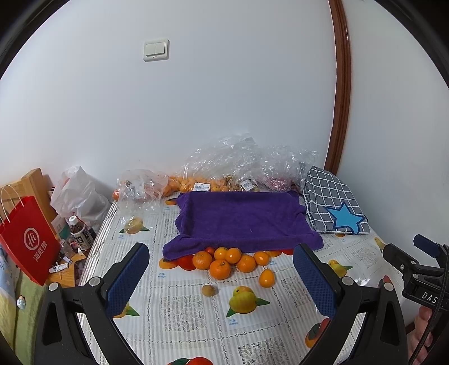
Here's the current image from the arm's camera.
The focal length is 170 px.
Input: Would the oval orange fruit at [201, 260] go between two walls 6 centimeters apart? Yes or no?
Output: yes
